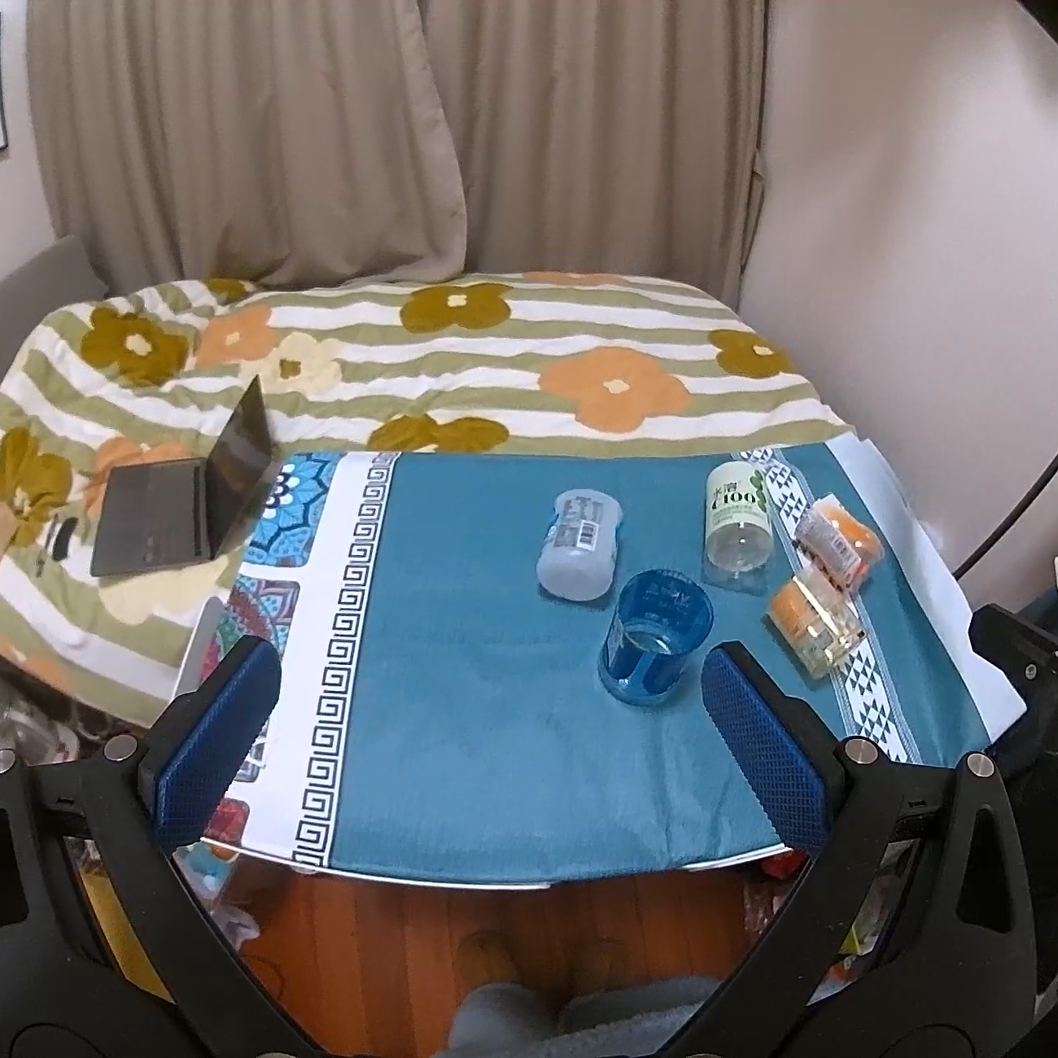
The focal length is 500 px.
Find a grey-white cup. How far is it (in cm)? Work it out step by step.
Position in the image: (579, 544)
Edge pixels: (569, 601), (591, 490)
Size in the image = √((591 - 569)² + (601 - 490)²) = 113 px
Real size ≈ 9.2 cm
Depth = focal length · real size / size in the image = 500 · 9.2 / 113 = 40.7 cm
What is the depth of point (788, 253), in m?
1.115
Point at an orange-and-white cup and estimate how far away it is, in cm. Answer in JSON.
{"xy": [838, 539], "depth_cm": 38.4}
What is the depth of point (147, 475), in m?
0.774
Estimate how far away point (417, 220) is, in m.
1.237
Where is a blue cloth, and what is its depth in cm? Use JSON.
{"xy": [481, 652], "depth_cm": 37.6}
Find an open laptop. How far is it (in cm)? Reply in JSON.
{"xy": [187, 504], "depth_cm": 75.0}
